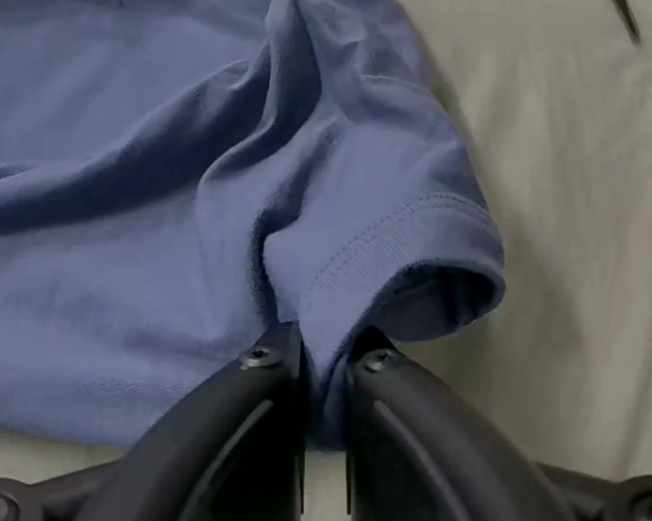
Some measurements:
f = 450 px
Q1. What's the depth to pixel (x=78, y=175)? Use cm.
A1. Maybe 19.4 centimeters.

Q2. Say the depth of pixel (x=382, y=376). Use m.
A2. I'd say 0.089 meters.

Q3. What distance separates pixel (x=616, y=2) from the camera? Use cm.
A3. Somewhere near 28.2 centimeters.

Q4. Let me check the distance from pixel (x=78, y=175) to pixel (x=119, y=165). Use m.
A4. I'd say 0.021 meters.

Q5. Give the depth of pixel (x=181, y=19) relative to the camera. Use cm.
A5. 24.7 centimeters.

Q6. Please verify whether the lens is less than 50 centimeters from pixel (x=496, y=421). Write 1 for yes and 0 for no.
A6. 1

